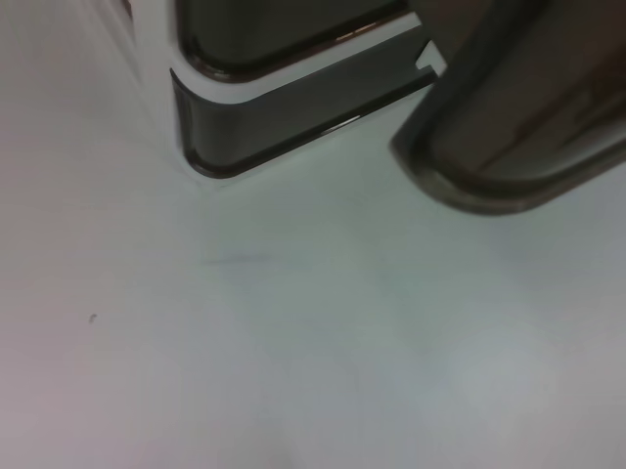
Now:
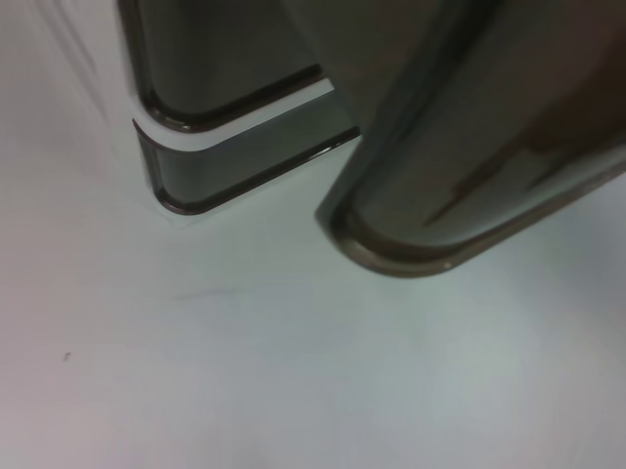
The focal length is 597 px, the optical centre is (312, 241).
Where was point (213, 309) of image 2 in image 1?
[241, 275]
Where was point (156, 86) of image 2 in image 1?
[199, 30]
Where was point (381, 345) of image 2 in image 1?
[412, 317]
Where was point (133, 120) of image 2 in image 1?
[170, 70]
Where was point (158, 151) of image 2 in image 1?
[194, 105]
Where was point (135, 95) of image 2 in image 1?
[175, 42]
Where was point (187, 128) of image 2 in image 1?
[227, 78]
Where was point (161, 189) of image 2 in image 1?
[192, 149]
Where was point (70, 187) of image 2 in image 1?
[99, 146]
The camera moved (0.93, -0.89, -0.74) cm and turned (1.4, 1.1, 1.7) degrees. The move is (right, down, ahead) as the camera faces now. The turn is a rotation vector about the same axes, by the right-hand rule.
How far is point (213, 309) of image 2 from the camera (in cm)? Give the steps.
Same point in image 1: (241, 275)
Lens distortion: small
Corrected for the turn = (241, 275) rotated by (-1.4, -1.1, -1.7) degrees = (230, 292)
Shift in x = 230 - 213 = 17 px
Pixels from centre = 230 - 312 = -82 px
Depth = (focal length × move right - pixels from centre × move ahead) / shift = (597 × 0.93 - (-82) × (-0.74)) / 17 = (555.21 - 60.68) / 17 = 494.53 / 17 = 29.1 cm
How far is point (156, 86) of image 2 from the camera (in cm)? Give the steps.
Same point in image 1: (199, 30)
Lens distortion: small
Corrected for the turn = (199, 30) rotated by (-1.4, -1.1, -1.7) degrees = (182, 49)
Shift in y = 49 - 86 = -37 px
Pixels from centre = 49 - 241 = -192 px
Depth = (focal length × move down - pixels from centre × move ahead) / shift = (597 × (-0.89) - (-192) × (-0.74)) / (-37) = (-531.33 - 142.08) / (-37) = -673.41 / (-37) = 18.2 cm
